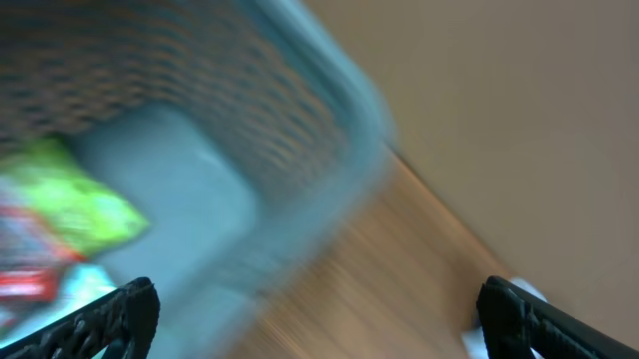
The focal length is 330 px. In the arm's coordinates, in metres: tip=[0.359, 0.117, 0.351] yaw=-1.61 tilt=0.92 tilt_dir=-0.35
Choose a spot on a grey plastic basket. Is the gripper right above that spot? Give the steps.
Grey plastic basket: at (238, 61)
Going straight down, the gripper lands at: (250, 304)
Offset right in the image ≈ -0.022 m
Offset up in the image ≈ 0.217 m
Image right, in the arm's axes = (cos(yaw), sin(yaw)) = (cos(-1.61), sin(-1.61)) = (-0.039, -0.999)
Image up, in the arm's axes = (-sin(yaw), cos(yaw)) = (0.999, -0.039)
Move = offset right × image right + offset up × image up = -0.022 × (-0.039, -0.999) + 0.217 × (0.999, -0.039) = (0.218, 0.014) m
Target = tip + move = (0.359, 0.117) + (0.218, 0.014) = (0.577, 0.131) m
Length of the move = √(0.218² + 0.014²) = 0.218 m
Lined up (within 0.02 m)? 0.218 ≥ 0.02, so no
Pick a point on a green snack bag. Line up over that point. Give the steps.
Green snack bag: at (94, 219)
Going straight down, the gripper lands at: (250, 304)
Offset right in the image ≈ -0.137 m
Offset up in the image ≈ 0.088 m
Image right, in the arm's axes = (cos(yaw), sin(yaw)) = (cos(-1.61), sin(-1.61)) = (-0.039, -0.999)
Image up, in the arm's axes = (-sin(yaw), cos(yaw)) = (0.999, -0.039)
Move = offset right × image right + offset up × image up = -0.137 × (-0.039, -0.999) + 0.088 × (0.999, -0.039) = (0.093, 0.133) m
Target = tip + move = (0.359, 0.117) + (0.093, 0.133) = (0.452, 0.250) m
Length of the move = √(0.093² + 0.133²) = 0.162 m
Lined up to begin with (within 0.02 m)? 0.162 ≥ 0.02, so no
